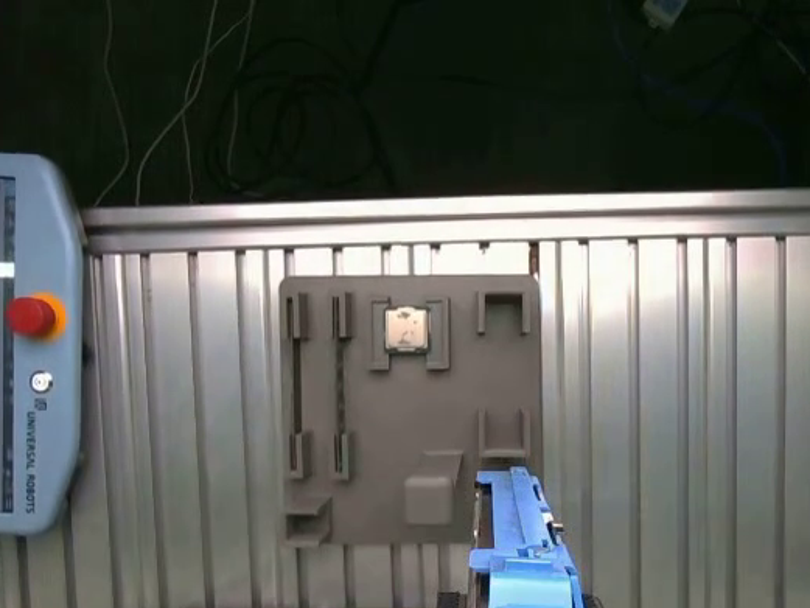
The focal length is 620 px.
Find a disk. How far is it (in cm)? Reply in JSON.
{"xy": [520, 548], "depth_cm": 14.7}
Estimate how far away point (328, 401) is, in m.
0.491
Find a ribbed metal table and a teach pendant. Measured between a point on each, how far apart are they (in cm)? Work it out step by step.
Ribbed metal table: at (768, 437), depth: about 50.6 cm
Teach pendant: at (30, 391), depth: about 47.2 cm
Offset across the image: about 58.9 cm
Depth offset = 50.6 - 47.2 = 3.4 cm
Distance = sqrt(offset across the image^2 + depth offset^2) = sqrt(58.9^2 + 3.4^2) = 59.0 cm
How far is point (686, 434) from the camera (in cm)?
50.6
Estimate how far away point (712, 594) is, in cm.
51.2
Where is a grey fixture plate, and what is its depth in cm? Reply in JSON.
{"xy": [408, 408], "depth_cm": 49.4}
